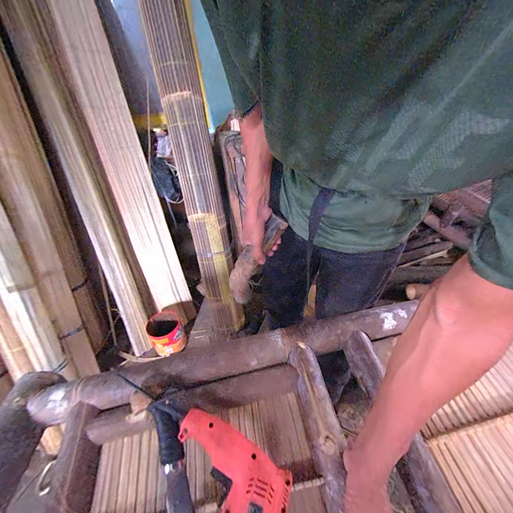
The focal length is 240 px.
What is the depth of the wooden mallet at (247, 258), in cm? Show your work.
Opposite edges: (276, 215), (233, 298)
Physical size ≈ 22.5 cm
Apparent size = √((276 − 233)² + (298 − 215)²) = 93 px
Distance = focal length × physical size ÷ apparent size = 240 × 22.5 ÷ 93 = 58.1 cm
